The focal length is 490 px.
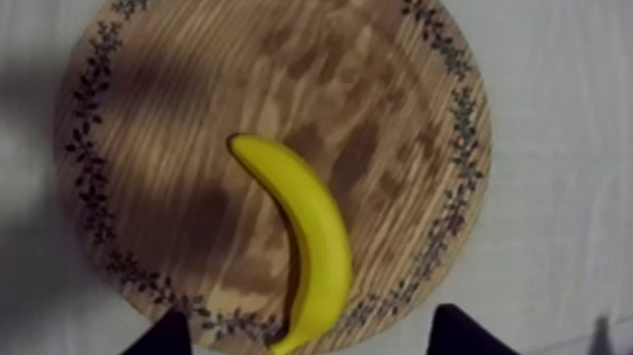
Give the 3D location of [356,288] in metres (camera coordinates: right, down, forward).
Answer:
(0.031, 0.084, 0.363)

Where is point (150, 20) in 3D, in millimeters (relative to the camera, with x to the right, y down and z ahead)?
(-124, -117, 337)

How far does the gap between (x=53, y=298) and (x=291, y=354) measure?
0.19 m

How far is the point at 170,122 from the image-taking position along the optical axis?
1.137 ft

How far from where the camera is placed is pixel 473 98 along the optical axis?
0.38 meters

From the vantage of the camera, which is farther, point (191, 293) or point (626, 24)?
point (626, 24)

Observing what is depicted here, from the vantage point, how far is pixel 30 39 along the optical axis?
32.0 centimetres

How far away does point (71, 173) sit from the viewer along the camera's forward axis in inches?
12.93

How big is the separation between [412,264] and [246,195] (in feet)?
0.45

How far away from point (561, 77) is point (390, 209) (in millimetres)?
215

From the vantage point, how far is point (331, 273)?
331 millimetres

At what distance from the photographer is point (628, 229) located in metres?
0.44

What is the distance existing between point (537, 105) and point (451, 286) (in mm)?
180

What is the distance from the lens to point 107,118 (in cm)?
33.4

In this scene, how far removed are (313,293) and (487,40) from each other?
0.26m

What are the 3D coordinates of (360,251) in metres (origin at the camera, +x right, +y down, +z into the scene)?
(0.034, 0.056, 0.368)

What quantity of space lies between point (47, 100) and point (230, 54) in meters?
0.15

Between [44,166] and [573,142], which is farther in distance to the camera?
[573,142]

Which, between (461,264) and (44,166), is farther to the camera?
(461,264)

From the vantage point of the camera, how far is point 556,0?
16.21 inches

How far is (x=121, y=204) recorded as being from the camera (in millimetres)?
338
